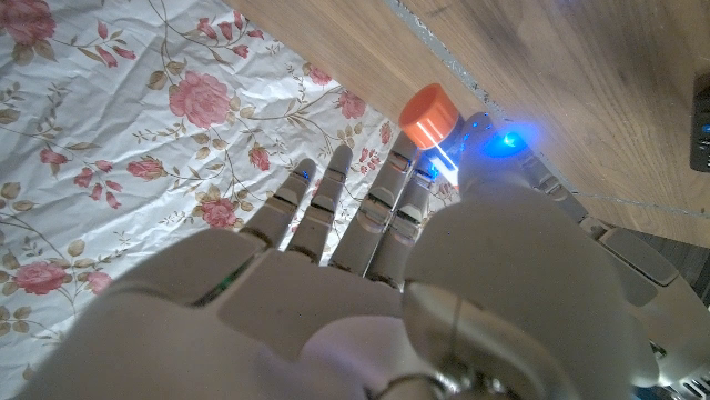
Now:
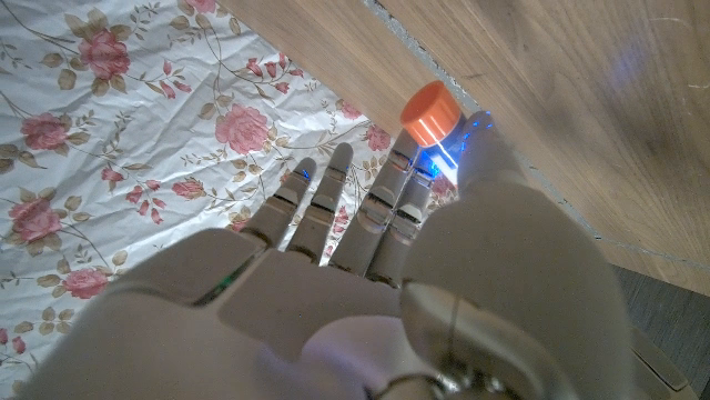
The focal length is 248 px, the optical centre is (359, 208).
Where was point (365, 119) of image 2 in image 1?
[336, 84]
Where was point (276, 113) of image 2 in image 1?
[237, 81]
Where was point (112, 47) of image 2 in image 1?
[31, 6]
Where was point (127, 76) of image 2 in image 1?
[54, 40]
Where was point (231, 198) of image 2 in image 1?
[196, 177]
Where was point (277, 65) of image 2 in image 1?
[233, 25]
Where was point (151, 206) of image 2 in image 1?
[105, 189]
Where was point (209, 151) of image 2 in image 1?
[164, 126]
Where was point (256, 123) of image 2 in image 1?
[216, 93]
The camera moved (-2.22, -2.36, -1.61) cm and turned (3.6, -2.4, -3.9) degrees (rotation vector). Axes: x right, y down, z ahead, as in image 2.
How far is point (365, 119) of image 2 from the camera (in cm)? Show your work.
In image 1: (336, 84)
Lens distortion: small, but non-square pixels can throw off triangulation
Depth ≈ 52.3 cm
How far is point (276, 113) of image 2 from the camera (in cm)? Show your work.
In image 1: (237, 81)
Lens distortion: small, but non-square pixels can throw off triangulation
Depth ≈ 45.0 cm
